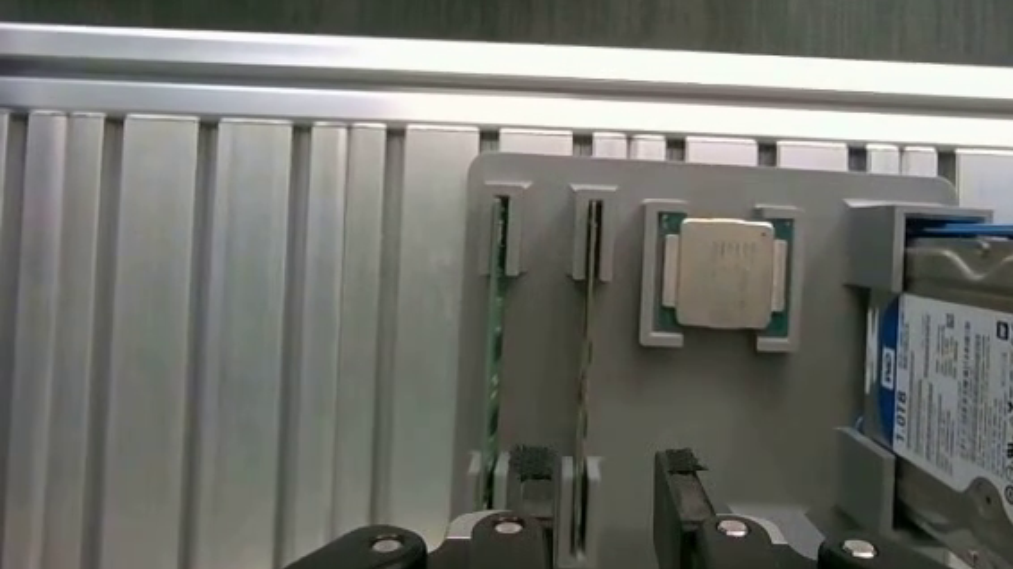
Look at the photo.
Operator: Measure the width of the square metallic processor from the image. (Unit: metres) Format: JSON
Robot: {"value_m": 0.039}
Operator: What's the camera's distance to the square metallic processor in metres? Format: JSON
Robot: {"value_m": 0.280}
